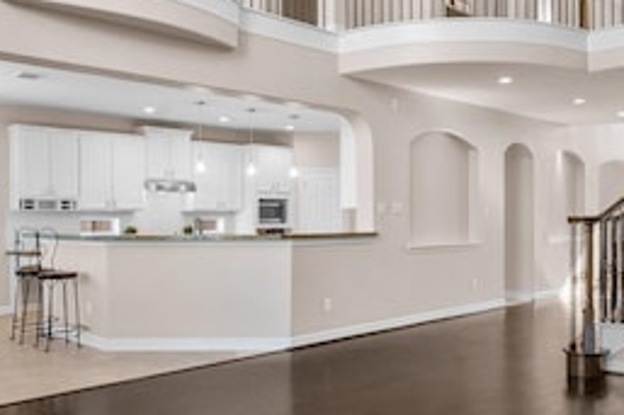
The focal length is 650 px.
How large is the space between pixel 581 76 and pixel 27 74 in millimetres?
5706

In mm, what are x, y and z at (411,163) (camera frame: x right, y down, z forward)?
(1296, -553, 8210)

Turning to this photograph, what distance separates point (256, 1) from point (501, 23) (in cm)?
275

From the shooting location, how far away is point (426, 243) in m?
8.19

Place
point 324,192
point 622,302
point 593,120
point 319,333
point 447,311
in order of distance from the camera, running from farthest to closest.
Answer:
point 324,192 > point 593,120 > point 447,311 > point 319,333 > point 622,302

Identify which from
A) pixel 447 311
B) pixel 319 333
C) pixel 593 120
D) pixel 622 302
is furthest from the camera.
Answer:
pixel 593 120

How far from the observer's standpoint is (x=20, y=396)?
4.85 m

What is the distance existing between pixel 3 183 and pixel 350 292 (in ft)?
16.6

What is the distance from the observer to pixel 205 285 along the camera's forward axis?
628 centimetres

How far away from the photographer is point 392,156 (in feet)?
24.7

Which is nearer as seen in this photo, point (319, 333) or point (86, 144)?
point (319, 333)

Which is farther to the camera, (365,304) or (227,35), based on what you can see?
(365,304)

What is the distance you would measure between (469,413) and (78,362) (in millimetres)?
3457

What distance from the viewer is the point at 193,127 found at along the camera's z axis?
10.7 m

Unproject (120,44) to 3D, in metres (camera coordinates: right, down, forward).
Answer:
(-1.45, -1.25, 5.22)

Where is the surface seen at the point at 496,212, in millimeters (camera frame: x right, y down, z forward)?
(2640, 69, 9032)

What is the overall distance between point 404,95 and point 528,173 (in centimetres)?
358

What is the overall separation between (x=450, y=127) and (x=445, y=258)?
1680mm

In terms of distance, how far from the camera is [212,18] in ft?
17.7

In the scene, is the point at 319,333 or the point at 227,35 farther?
the point at 319,333

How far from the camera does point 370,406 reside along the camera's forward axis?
440cm

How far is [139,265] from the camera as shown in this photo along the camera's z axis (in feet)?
20.7

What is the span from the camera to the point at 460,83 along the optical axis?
7286 millimetres
